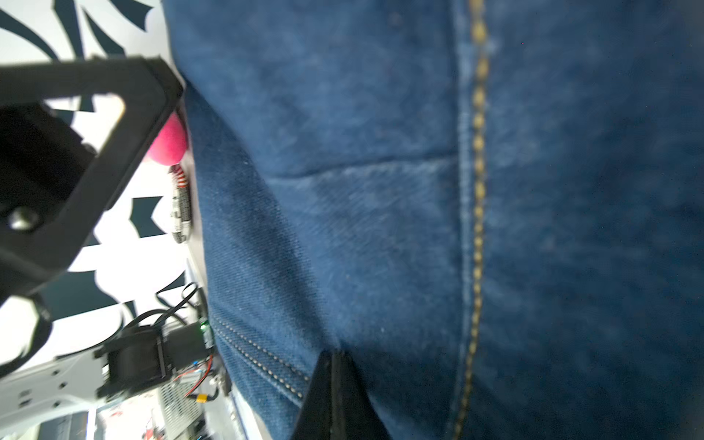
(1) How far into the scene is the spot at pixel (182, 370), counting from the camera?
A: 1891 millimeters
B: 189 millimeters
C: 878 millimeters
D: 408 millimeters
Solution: D
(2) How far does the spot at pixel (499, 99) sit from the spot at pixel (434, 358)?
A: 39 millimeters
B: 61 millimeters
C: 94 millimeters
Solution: B
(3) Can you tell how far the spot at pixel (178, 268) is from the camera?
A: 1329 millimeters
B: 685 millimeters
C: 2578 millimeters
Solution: B
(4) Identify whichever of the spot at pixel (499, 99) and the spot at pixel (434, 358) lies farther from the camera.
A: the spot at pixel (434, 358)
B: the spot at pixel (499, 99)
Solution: A
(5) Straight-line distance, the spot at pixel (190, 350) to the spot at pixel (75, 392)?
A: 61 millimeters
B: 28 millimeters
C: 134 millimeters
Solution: C
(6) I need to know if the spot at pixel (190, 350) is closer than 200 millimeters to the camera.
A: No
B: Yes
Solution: A
